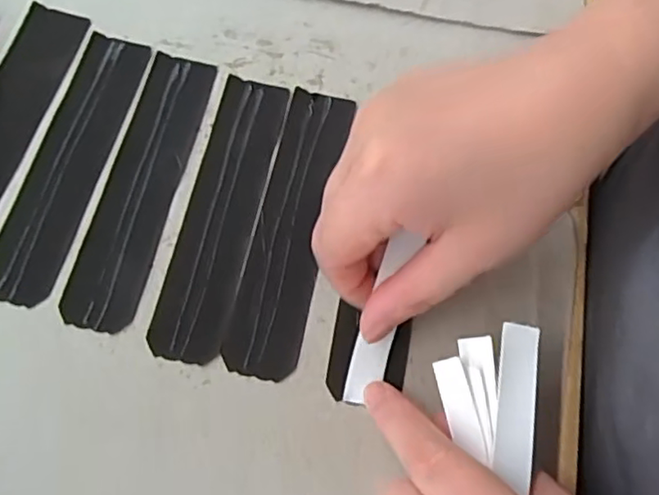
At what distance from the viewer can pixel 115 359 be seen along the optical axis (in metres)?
0.257

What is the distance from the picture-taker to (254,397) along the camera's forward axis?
0.253m

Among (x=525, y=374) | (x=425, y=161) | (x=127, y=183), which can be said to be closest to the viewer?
(x=425, y=161)

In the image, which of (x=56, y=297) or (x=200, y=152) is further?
(x=200, y=152)

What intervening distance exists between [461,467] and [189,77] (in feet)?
0.716

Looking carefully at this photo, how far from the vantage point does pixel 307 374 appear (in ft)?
0.843

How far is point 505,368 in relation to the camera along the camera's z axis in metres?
0.228

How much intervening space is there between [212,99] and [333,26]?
2.98 inches

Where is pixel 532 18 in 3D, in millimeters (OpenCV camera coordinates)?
(106, -119, 324)

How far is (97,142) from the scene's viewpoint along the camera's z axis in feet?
0.949

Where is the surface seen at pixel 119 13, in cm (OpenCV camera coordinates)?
(-10.8, -12.0, 31.6)

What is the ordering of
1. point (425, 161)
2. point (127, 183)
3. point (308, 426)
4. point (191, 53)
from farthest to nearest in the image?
point (191, 53)
point (127, 183)
point (308, 426)
point (425, 161)

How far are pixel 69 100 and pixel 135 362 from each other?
0.133 m

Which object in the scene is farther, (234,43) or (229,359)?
(234,43)

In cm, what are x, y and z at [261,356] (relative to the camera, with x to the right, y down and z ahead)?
(-2.9, 4.6, 25.8)

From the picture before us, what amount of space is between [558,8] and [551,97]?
0.158m

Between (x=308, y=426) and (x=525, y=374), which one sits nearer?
(x=525, y=374)

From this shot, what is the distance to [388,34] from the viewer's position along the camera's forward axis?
12.64 inches

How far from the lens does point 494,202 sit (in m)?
0.204

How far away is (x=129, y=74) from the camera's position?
305 millimetres

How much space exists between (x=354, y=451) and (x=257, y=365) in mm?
52

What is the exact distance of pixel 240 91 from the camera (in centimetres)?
30.4

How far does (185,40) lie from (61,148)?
0.084 metres
